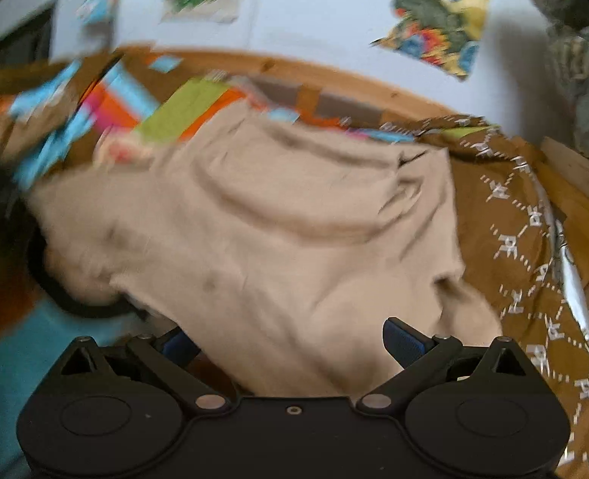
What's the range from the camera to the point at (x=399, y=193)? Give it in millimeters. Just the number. 375
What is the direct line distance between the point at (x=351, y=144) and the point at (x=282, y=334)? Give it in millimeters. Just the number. 297
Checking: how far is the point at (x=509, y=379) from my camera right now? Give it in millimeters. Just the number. 52
